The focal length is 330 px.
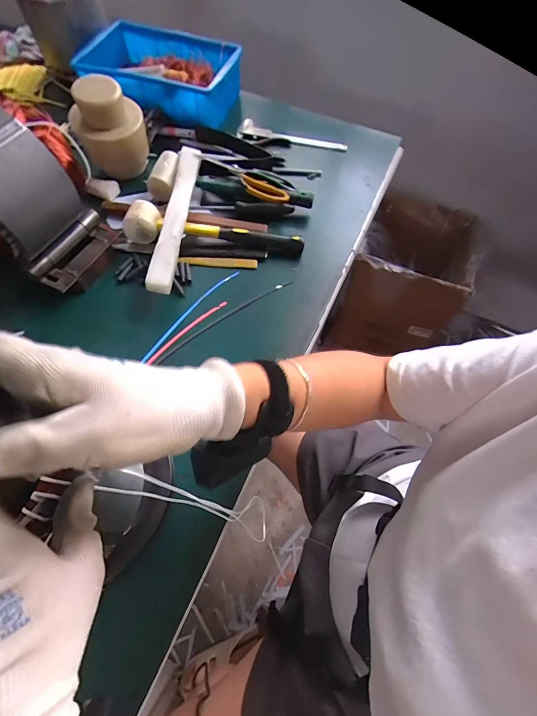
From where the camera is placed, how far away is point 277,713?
16.12 inches

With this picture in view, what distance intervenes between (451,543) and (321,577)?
28.4cm

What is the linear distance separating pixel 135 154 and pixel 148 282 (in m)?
0.295

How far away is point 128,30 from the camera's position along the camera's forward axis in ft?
2.534

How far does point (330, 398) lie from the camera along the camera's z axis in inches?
11.34

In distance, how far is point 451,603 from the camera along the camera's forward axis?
20.4 cm

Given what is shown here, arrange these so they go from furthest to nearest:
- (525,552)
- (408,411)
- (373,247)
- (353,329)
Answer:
(353,329) > (373,247) > (408,411) > (525,552)

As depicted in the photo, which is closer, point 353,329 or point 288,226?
point 288,226

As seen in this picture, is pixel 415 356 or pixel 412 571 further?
pixel 415 356

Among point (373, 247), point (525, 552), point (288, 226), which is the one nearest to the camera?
point (525, 552)

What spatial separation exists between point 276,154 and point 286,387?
66.1cm

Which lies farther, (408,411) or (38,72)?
(38,72)

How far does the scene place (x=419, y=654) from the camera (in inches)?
8.13

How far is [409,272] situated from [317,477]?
2.312 feet

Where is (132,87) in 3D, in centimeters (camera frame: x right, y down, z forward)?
(-27.9, -56.1, 71.0)

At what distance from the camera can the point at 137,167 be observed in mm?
626

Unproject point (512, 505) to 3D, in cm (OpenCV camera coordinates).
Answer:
(15.8, 9.5, 19.9)

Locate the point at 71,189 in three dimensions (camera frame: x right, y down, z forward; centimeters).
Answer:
(-25.4, -21.9, 44.5)

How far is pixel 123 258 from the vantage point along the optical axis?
53.7 centimetres

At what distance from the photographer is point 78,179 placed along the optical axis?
45.3cm

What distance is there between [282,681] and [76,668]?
38.9cm

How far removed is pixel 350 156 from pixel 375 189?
0.507ft

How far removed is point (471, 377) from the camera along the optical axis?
251 millimetres
